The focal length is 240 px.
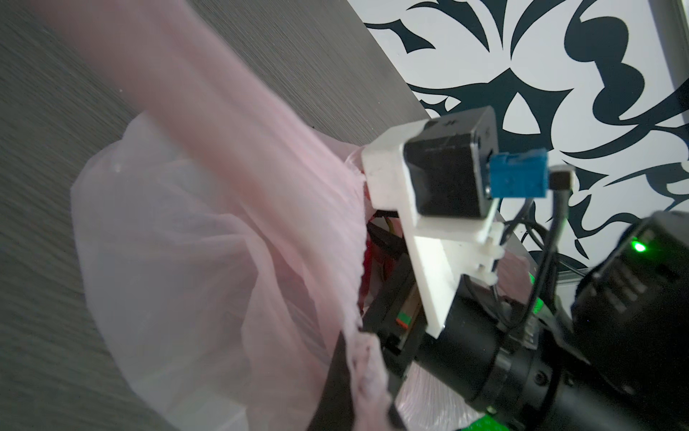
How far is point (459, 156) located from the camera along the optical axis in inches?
3.10

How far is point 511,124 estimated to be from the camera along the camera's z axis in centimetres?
59.0

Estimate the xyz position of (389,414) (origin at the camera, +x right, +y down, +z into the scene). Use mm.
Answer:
(10, 49, 61)

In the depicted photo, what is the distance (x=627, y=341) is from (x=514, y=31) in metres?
0.582

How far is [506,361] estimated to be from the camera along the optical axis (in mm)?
114

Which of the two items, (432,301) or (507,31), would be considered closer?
(432,301)

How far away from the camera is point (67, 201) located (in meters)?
0.145

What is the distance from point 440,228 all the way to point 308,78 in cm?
31.5

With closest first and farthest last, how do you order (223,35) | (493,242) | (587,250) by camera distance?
(493,242) < (223,35) < (587,250)

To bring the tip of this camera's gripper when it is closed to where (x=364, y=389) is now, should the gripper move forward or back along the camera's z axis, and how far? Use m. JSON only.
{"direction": "back", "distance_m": 0.028}

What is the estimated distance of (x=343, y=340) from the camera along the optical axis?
8.4cm

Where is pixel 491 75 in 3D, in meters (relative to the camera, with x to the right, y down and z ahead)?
(0.314, -0.277, 0.534)

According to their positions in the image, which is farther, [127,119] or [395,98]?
[395,98]

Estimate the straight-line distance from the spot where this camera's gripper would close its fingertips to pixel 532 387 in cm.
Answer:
8.9

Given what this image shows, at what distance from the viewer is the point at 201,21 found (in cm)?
24.0

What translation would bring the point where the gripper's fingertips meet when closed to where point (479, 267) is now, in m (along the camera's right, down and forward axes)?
(0.061, -0.025, 0.017)

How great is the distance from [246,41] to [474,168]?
0.310m

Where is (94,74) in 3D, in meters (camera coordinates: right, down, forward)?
(-0.186, -0.091, 0.174)

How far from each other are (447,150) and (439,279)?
5.8cm

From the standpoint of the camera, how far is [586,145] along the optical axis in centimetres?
57.6

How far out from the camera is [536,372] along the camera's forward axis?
0.367 ft

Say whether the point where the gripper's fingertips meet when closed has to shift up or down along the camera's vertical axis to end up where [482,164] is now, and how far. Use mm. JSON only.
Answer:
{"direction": "up", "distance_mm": 64}

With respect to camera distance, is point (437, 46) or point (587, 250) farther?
point (587, 250)

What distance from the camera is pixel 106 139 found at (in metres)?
0.167

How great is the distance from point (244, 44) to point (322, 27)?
175mm

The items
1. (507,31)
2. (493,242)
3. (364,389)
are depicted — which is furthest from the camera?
(507,31)

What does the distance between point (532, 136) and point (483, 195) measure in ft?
2.203
